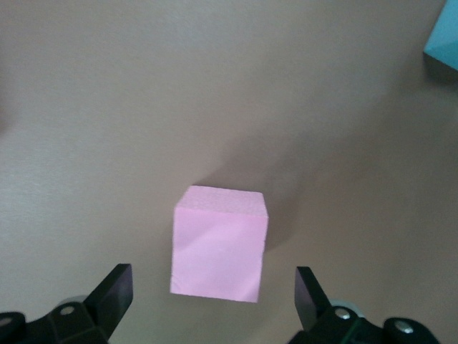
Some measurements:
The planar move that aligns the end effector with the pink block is 0.00 metres to the right and 0.03 metres up.
